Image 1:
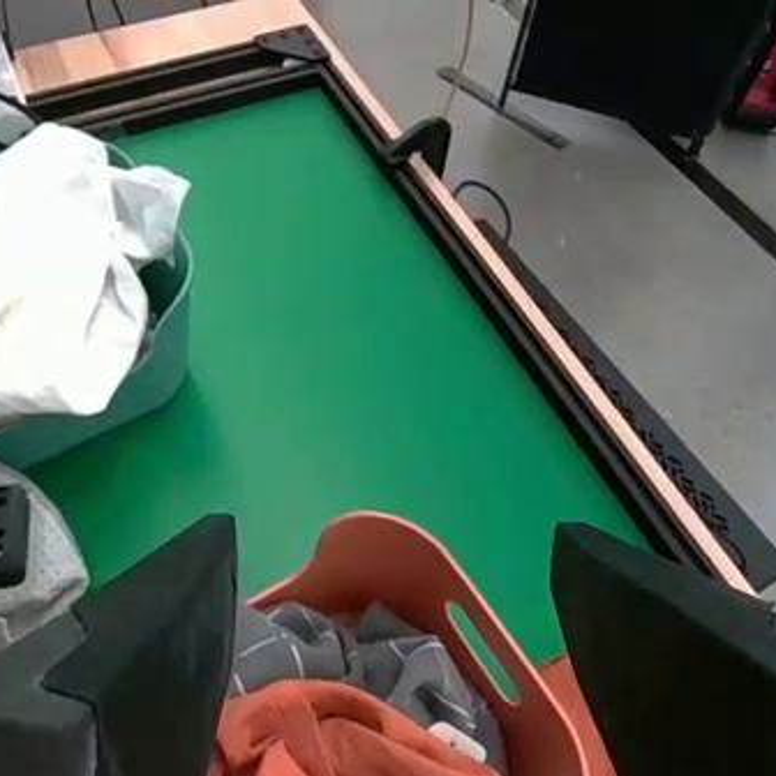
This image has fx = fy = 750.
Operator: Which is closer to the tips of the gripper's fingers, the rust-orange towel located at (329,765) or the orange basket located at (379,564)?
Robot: rust-orange towel
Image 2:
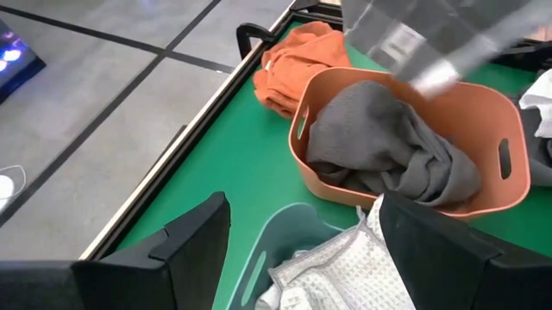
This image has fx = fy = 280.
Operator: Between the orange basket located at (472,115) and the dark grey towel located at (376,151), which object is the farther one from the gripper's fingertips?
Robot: orange basket
